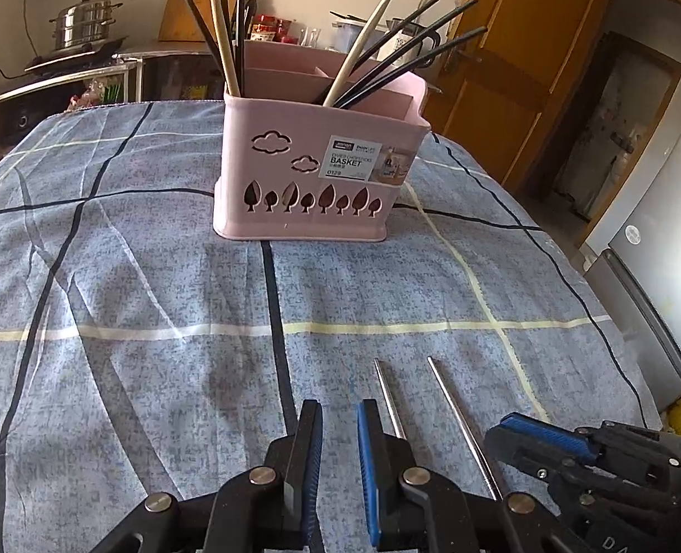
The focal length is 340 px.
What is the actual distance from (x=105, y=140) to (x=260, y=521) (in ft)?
1.50

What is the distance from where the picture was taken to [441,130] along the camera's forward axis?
4.732ft

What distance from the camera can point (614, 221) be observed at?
2.08 meters

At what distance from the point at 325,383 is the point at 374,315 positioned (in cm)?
6.6

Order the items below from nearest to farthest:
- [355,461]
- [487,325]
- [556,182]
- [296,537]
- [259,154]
[296,537] < [355,461] < [259,154] < [487,325] < [556,182]

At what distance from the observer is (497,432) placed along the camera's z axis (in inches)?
5.81

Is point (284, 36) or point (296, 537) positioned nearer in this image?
point (296, 537)

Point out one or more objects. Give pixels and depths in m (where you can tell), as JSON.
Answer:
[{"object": "blue checked tablecloth", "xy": [125, 294], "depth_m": 0.187}, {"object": "pink utensil basket", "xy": [292, 177], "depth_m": 0.238}, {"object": "wooden door", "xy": [525, 44]}, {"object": "steel pot", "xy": [84, 25]}]

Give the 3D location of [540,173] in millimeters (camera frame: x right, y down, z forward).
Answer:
(1880, -1044, 2761)

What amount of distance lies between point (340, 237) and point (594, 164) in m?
3.96

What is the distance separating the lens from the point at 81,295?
0.578 feet

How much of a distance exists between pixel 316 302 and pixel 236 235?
3.47 inches

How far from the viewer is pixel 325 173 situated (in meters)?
0.24

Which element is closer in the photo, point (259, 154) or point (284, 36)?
point (259, 154)

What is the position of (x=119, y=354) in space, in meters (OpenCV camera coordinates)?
(-0.124, 0.039, 0.158)

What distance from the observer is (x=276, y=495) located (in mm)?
69

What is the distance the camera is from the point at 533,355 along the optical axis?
24.0 centimetres

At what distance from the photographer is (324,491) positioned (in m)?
0.14
